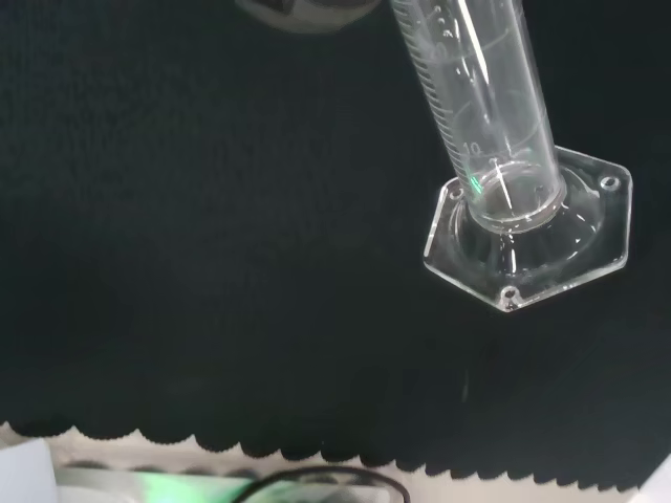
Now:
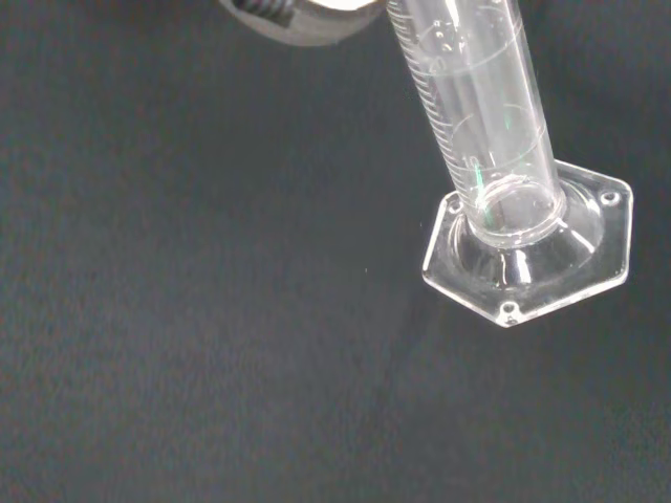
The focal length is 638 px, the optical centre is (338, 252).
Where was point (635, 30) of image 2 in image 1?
out of view
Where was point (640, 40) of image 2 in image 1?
out of view
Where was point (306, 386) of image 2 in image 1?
[310, 228]
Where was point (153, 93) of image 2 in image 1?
out of view
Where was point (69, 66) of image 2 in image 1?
out of view
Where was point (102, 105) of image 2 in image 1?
out of view
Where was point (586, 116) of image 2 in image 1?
out of view
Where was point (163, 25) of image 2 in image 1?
out of view
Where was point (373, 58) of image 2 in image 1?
out of view
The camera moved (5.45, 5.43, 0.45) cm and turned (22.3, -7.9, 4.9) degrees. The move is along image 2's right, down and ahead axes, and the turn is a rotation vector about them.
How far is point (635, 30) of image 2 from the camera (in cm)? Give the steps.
In image 1: out of view, so can't triangulate
Depth ≈ 35.1 cm
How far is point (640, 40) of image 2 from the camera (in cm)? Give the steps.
In image 1: out of view, so can't triangulate
Depth ≈ 35.3 cm
